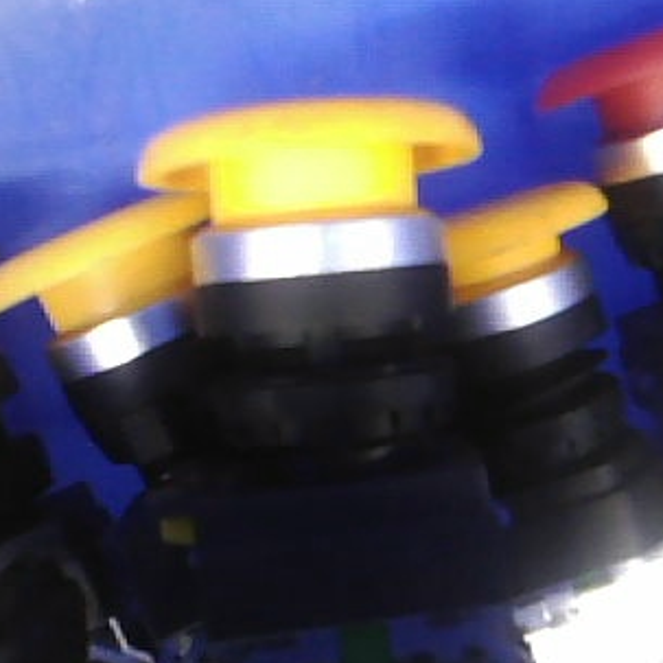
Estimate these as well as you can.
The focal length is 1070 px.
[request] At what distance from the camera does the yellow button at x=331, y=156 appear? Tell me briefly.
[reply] Its depth is about 11.2 centimetres.
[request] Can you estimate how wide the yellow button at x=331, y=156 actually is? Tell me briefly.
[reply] Around 1.2 centimetres across.
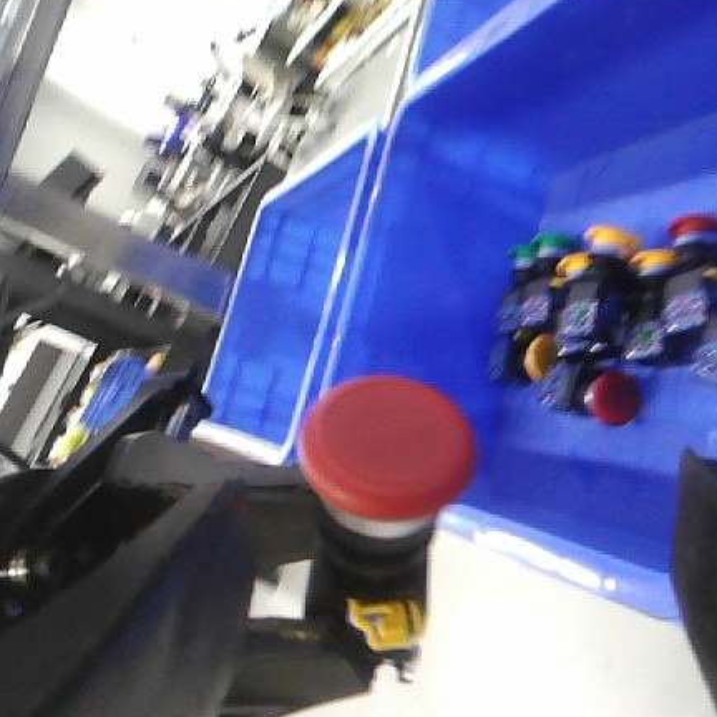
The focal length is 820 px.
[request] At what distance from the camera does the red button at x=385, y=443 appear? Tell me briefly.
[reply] Its depth is about 17.1 centimetres.
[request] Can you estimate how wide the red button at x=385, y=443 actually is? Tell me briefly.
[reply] Around 3.7 centimetres across.
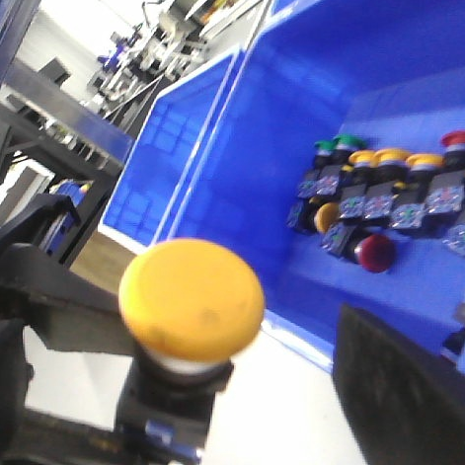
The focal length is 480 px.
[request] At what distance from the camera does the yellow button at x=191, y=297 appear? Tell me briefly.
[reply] Its depth is about 12.2 centimetres.
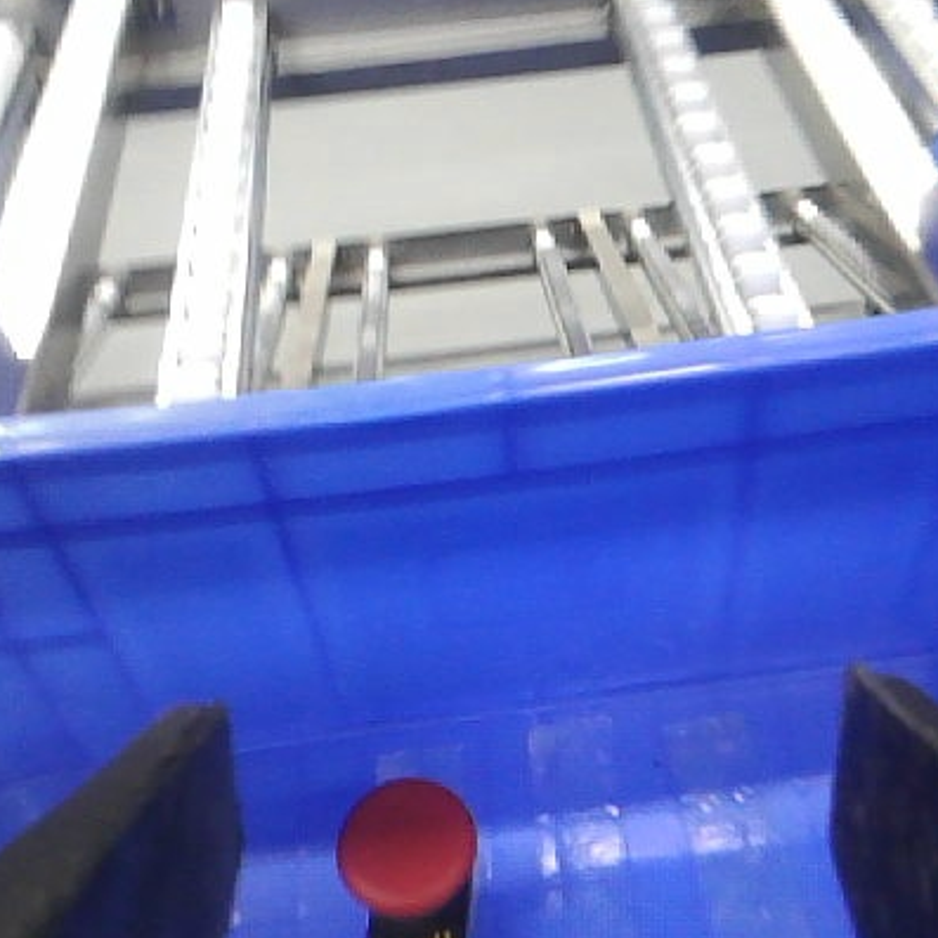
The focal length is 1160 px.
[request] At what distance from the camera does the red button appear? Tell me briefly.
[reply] Its depth is about 32.6 centimetres.
